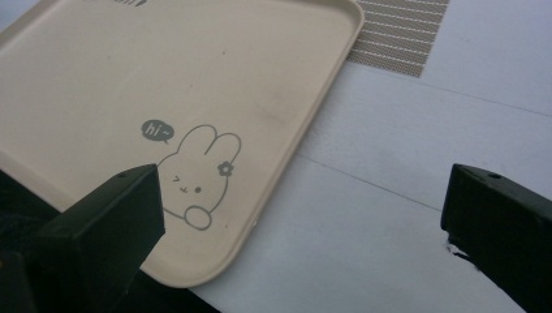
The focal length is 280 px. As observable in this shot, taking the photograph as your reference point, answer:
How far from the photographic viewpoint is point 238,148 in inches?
8.24

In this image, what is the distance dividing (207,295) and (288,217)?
0.066 m

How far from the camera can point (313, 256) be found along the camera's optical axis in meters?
0.168

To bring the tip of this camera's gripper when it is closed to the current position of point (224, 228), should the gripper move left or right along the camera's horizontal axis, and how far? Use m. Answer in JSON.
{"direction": "left", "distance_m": 0.042}

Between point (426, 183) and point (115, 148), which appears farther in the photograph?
point (115, 148)

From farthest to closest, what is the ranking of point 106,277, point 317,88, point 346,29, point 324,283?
point 346,29, point 317,88, point 324,283, point 106,277

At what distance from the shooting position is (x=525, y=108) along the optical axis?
19.3cm

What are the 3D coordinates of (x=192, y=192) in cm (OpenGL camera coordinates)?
(-5.8, -2.5, -19.8)

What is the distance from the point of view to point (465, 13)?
0.241m

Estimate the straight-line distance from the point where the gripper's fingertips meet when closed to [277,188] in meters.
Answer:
0.081

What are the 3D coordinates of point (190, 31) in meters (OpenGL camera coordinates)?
(-0.085, 0.125, -0.283)

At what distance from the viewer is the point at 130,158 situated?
22.1 cm

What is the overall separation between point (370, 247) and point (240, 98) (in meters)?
0.147

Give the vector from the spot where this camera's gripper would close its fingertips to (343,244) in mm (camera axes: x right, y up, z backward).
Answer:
(32, -46, -57)

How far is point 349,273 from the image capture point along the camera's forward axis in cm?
16.1

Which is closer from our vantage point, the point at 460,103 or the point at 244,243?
the point at 244,243

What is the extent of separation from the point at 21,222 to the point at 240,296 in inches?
7.35

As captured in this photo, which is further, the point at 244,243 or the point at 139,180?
the point at 244,243

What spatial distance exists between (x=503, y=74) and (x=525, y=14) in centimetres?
6.9

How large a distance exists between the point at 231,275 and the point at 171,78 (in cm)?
17.9

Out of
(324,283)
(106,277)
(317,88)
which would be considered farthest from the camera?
(317,88)

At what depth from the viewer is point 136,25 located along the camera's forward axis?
0.998 ft

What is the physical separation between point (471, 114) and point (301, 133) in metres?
0.120

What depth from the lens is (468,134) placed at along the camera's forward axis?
0.625ft

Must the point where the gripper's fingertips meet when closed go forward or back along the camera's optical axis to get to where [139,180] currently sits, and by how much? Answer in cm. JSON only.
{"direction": "back", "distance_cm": 3.4}

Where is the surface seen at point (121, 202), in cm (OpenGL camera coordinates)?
(-3.8, -1.2, -7.0)

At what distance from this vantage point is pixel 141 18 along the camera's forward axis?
30.9cm
